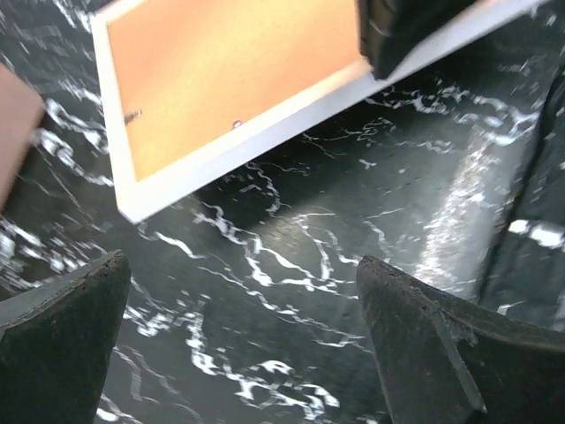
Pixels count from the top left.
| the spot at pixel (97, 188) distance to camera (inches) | 17.2 |
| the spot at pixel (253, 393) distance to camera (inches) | 14.8 |
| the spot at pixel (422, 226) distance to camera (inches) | 15.2 |
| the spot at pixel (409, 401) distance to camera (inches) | 4.2 |
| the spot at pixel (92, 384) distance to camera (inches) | 4.3 |
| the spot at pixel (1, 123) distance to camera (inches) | 15.8 |
